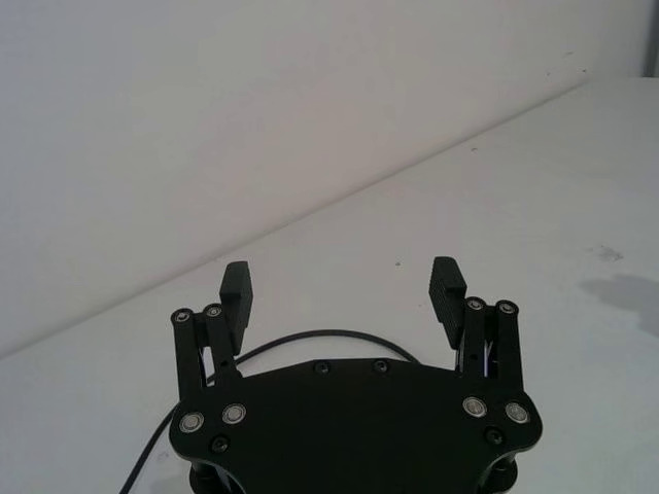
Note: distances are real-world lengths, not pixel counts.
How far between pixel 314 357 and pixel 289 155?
265mm

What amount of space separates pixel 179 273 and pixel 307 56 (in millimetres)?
296

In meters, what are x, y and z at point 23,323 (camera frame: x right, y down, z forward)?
(-0.334, 0.078, 0.437)

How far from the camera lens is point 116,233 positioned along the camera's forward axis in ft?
1.446

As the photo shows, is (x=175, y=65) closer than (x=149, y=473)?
No

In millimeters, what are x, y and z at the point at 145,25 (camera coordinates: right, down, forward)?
(-170, -209, 370)

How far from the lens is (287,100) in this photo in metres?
0.465

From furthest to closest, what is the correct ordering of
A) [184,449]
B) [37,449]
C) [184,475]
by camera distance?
[37,449]
[184,475]
[184,449]

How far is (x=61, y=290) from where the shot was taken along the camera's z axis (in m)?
0.440

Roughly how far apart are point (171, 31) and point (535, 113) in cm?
53.3

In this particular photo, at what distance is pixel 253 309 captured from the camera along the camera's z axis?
0.402 m

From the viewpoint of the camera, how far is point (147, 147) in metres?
0.417

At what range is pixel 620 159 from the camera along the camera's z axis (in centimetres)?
46.1

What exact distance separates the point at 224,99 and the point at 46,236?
9.07 inches

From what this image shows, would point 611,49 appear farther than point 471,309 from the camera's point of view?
Yes

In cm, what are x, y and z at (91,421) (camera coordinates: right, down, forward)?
(-19.8, 14.1, 33.3)

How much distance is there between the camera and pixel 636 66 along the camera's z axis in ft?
2.438

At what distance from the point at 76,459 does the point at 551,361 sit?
1.166ft

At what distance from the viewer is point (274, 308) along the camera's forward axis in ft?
1.299

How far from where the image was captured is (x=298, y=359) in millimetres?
334

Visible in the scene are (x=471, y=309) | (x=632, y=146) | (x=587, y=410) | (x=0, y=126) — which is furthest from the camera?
(x=632, y=146)

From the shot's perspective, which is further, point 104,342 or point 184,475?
point 104,342

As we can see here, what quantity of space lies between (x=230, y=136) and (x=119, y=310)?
0.234m
